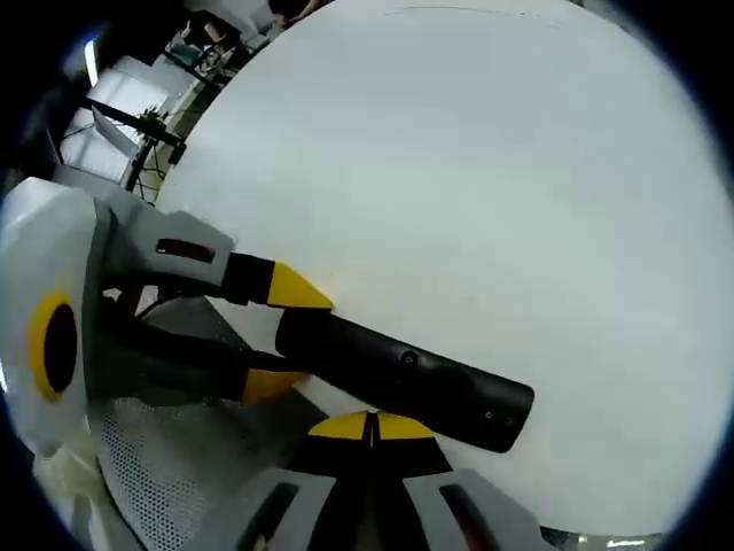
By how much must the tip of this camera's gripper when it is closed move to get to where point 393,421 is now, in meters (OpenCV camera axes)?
(-0.001, -0.002, -0.036)

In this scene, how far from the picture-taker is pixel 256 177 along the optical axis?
0.666ft

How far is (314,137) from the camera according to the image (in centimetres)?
17.9

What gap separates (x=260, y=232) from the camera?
0.608 ft

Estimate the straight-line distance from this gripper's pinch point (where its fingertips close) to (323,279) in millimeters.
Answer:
81

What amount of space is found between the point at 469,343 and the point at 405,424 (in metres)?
0.053

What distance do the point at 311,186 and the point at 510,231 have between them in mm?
143

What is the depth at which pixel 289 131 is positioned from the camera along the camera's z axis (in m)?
0.196

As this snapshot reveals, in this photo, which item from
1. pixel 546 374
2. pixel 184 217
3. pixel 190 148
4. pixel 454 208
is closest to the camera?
pixel 184 217

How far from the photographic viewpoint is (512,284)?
10.9 centimetres

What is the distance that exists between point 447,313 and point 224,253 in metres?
0.111

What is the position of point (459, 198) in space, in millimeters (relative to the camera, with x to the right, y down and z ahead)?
(52, -56, 125)

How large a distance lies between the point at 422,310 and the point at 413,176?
0.084 meters

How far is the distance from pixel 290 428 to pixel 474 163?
213 millimetres

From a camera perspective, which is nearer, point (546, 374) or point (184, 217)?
point (184, 217)

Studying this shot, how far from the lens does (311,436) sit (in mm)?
75

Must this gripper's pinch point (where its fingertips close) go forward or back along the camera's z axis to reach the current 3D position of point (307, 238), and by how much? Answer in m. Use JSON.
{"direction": "forward", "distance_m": 0.036}

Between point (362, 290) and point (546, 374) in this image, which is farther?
point (362, 290)

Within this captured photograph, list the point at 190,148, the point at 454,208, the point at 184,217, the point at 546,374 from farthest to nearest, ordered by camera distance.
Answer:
the point at 190,148 → the point at 454,208 → the point at 546,374 → the point at 184,217

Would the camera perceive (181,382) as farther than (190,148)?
No

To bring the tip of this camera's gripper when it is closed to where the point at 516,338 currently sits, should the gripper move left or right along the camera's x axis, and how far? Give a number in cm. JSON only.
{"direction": "right", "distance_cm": 6.4}

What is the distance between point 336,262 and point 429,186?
7.5 cm

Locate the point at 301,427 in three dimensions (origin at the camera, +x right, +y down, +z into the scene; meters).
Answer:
(-0.047, 0.091, 0.144)

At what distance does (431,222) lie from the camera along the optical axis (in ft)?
0.427

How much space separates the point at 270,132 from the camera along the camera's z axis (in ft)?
0.692

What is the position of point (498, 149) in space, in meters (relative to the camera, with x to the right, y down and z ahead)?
(0.082, -0.092, 0.117)

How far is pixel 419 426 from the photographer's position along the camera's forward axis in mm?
87
